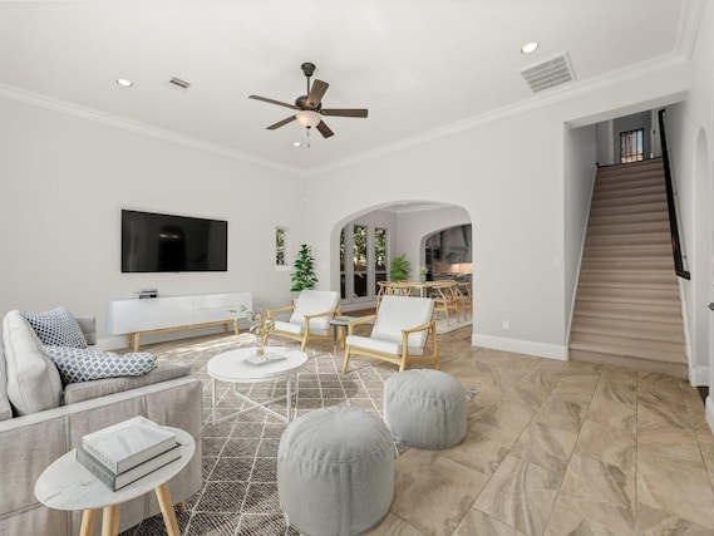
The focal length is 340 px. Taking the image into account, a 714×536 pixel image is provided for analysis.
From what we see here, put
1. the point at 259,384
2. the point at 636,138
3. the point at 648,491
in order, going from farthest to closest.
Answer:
the point at 636,138 → the point at 259,384 → the point at 648,491

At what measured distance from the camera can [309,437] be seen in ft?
5.62

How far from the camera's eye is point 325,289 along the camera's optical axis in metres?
7.35

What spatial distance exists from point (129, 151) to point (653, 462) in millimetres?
6702

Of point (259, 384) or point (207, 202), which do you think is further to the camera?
point (207, 202)

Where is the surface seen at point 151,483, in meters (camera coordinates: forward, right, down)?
(1.10, -0.67, 0.70)

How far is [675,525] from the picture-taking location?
170 cm

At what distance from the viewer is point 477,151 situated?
516 centimetres

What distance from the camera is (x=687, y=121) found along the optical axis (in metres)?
3.92

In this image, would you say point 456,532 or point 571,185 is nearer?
point 456,532

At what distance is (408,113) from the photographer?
491cm

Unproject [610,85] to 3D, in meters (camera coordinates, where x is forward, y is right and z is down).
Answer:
(4.13, 2.99, -2.15)

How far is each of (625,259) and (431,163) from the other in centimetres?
328

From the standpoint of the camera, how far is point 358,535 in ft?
5.31

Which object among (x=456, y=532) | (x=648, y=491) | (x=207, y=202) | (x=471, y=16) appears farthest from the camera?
(x=207, y=202)

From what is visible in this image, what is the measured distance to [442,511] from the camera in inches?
69.8

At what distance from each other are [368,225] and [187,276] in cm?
542

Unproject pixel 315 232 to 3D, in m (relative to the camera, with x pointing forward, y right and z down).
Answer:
(7.50, -0.91, -0.77)

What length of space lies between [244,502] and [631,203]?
7.25m

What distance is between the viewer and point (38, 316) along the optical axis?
265cm

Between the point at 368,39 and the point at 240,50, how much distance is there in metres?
1.27

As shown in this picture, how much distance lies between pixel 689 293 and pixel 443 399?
3.57 metres

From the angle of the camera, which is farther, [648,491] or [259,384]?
[259,384]
